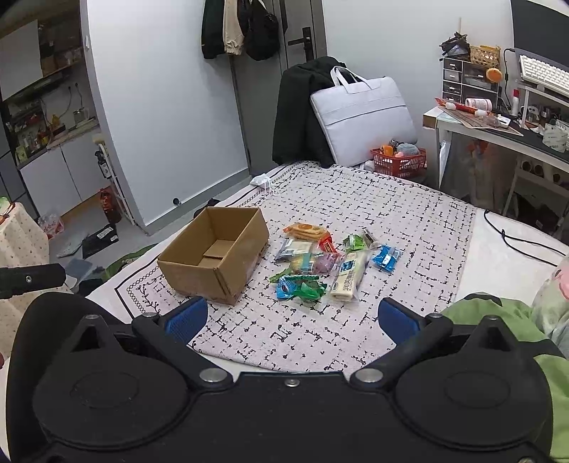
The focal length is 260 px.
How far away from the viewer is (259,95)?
5.162 feet

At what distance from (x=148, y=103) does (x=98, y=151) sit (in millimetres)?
538

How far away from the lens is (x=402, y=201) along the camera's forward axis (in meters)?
0.682

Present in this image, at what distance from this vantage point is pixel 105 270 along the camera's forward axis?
1.295m

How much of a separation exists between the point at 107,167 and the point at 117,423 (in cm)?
191.4

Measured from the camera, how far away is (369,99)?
85.2 cm

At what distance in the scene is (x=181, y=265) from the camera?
17.81 inches

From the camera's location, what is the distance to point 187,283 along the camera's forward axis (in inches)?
18.83

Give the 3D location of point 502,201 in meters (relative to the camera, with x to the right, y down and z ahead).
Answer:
(0.824, -0.128, 0.794)

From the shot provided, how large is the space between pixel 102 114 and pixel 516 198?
2080 millimetres

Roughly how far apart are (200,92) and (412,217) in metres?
1.530

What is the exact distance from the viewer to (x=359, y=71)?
107.1cm

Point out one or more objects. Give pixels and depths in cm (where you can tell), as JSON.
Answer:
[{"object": "black coat", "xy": [302, 114], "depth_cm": 84.3}, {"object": "pale yellow bar", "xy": [350, 276], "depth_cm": 45.4}, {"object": "red basket", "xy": [398, 162], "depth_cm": 77.2}, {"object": "patterned cloth", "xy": [409, 227], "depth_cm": 58.7}, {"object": "desk", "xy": [514, 142]}, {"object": "white bag", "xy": [362, 114], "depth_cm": 85.0}]

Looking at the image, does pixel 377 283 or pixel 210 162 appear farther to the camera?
pixel 210 162

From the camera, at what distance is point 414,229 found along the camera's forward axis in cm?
58.1

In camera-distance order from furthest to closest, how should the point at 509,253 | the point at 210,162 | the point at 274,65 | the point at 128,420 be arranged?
the point at 210,162
the point at 274,65
the point at 509,253
the point at 128,420

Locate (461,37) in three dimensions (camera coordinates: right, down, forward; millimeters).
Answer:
(635, -736, 630)

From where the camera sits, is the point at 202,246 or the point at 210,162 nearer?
the point at 202,246
